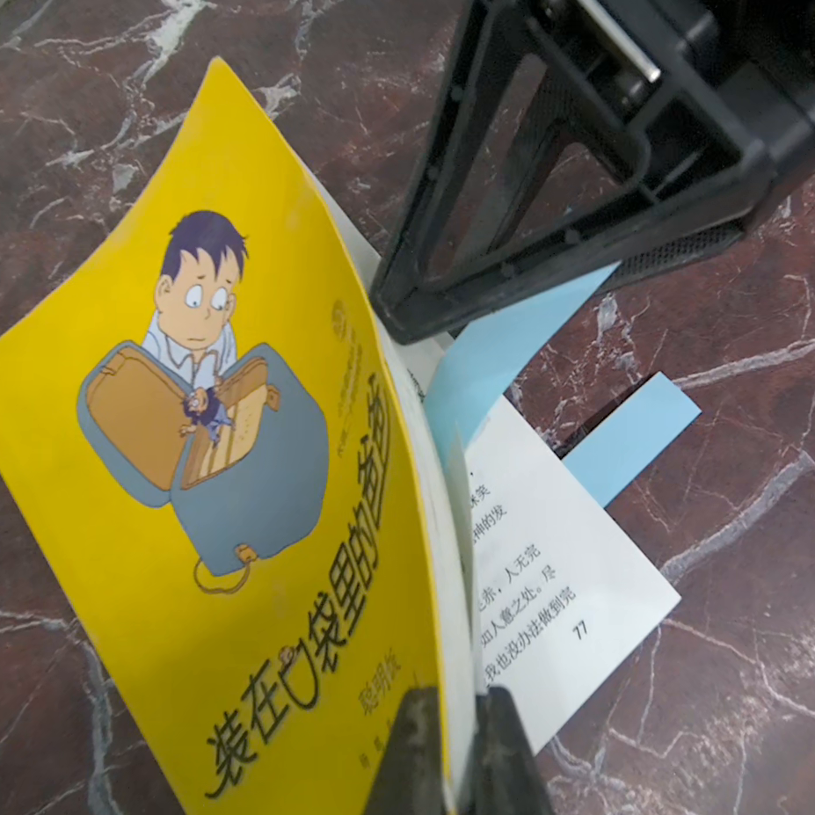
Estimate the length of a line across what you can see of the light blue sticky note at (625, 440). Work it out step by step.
Real size: about 4.9 cm
Edge pixels: (582, 485), (678, 388)
Apparent size = sqrt((678 - 582)^2 + (485 - 388)^2) = 136 px
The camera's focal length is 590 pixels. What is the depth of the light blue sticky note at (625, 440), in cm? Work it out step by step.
Depth = focal length * real size / apparent size = 590 * 4.9 / 136 = 21.3 cm
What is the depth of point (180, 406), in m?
0.198
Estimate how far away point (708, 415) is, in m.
0.211
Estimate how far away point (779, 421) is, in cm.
20.9
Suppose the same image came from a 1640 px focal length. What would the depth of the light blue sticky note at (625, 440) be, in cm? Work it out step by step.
Depth = focal length * real size / apparent size = 1640 * 4.9 / 136 = 59.1 cm
